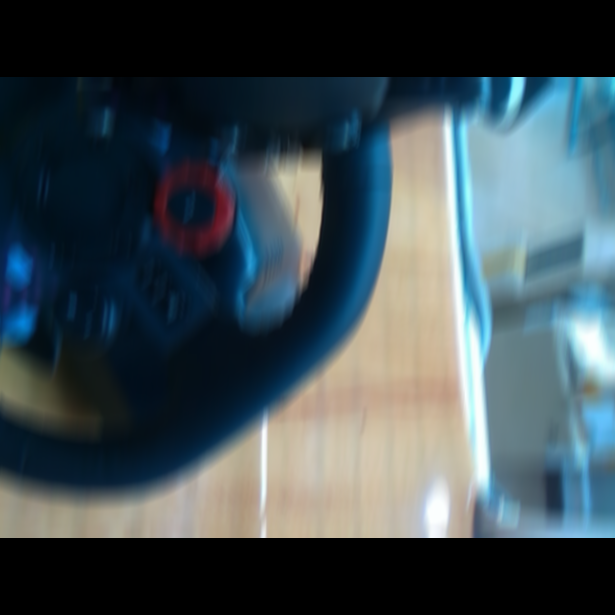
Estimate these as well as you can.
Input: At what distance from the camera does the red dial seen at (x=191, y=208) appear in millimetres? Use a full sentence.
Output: Looking through the camera, the red dial seen at (x=191, y=208) is about 261 mm away.
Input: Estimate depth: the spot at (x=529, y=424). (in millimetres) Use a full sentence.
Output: The distance from the camera to the spot at (x=529, y=424) is 1570 mm.
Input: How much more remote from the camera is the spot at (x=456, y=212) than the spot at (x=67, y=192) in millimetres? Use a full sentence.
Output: The extra depth of the spot at (x=456, y=212) over the spot at (x=67, y=192) is 423 mm.
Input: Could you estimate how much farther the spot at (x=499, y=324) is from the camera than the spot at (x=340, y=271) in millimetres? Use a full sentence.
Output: Relative to the camera, the spot at (x=499, y=324) is deeper than the spot at (x=340, y=271) by 1419 mm.
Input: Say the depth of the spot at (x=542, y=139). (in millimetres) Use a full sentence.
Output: The spot at (x=542, y=139) has a depth from the camera of 2496 mm.
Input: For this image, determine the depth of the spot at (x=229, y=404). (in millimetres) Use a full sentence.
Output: From the lens, the spot at (x=229, y=404) is about 250 mm away.
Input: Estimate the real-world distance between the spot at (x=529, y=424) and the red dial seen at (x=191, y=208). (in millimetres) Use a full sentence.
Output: The distance separating the spot at (x=529, y=424) and the red dial seen at (x=191, y=208) is roughly 1499 mm.
